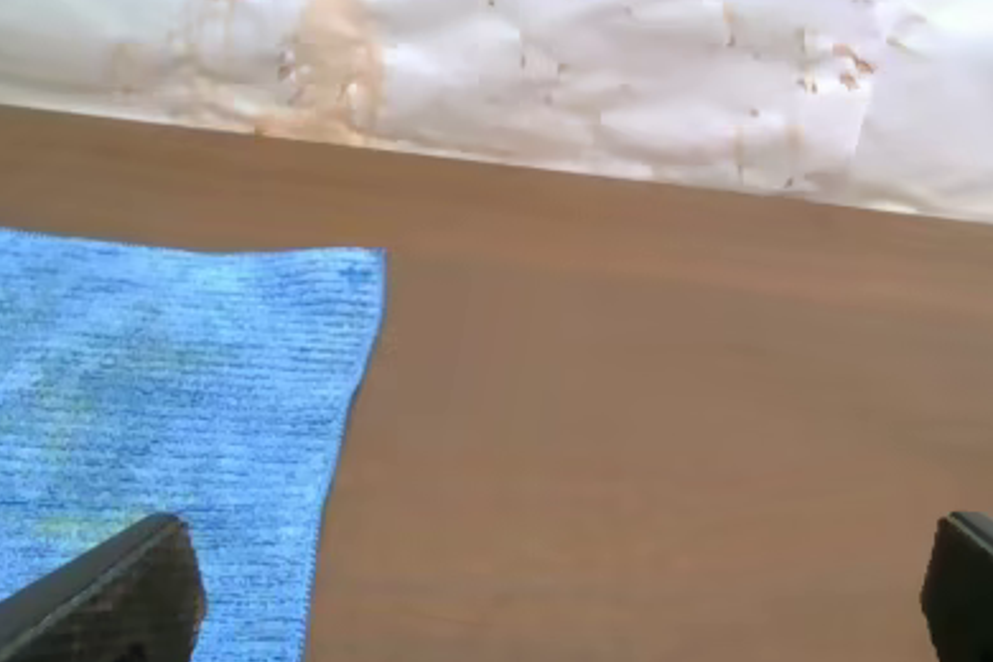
Give the depth of the cloth at pixel 19,388 relative to the camera. (in inches) Round it. Return JSON. -> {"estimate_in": 14}
is the cloth at pixel 19,388 more right than the gripper fingers
Return JSON. -> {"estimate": false}
